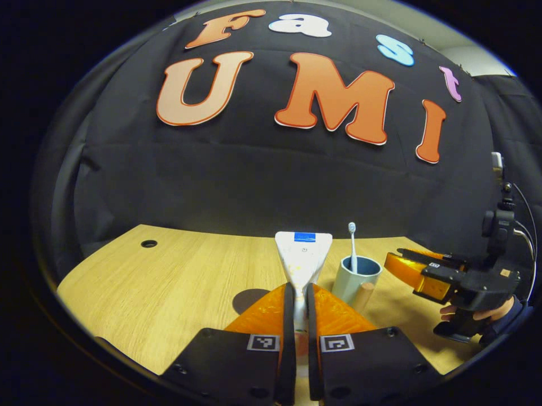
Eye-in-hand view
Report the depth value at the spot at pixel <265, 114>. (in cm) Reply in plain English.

The z-distance from the camera to the spot at pixel <265, 114> is 47.8 cm.

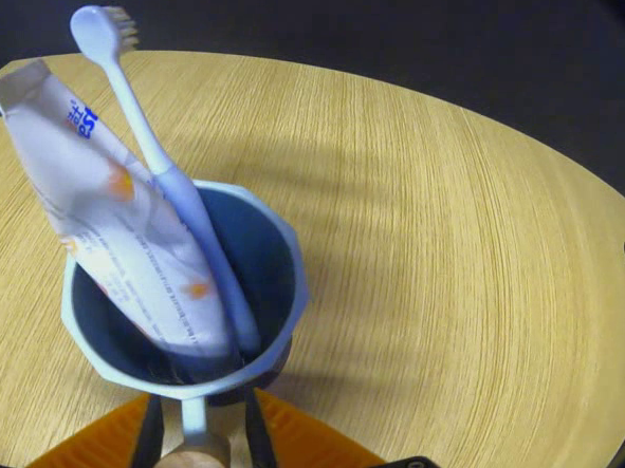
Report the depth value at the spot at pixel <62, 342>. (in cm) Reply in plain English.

The z-distance from the camera to the spot at pixel <62, 342> is 19.1 cm.

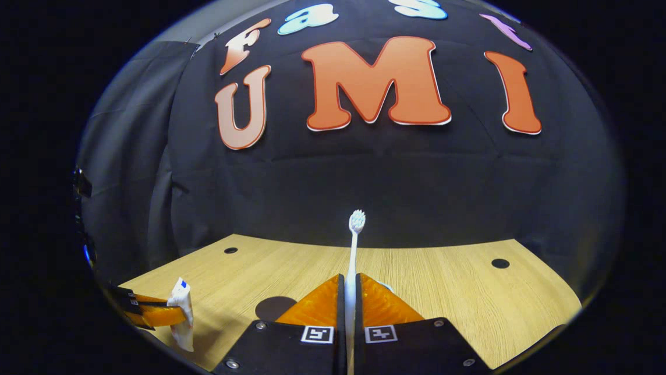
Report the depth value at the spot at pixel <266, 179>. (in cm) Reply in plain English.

The z-distance from the camera to the spot at pixel <266, 179> is 57.0 cm.

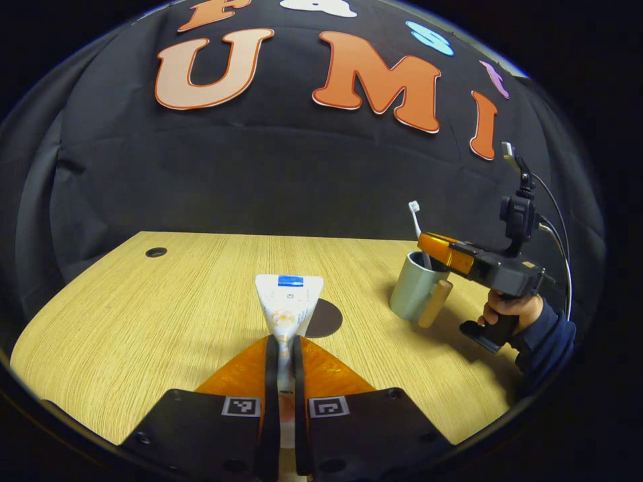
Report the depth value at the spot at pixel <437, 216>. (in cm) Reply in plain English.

The z-distance from the camera to the spot at pixel <437, 216> is 70.2 cm.

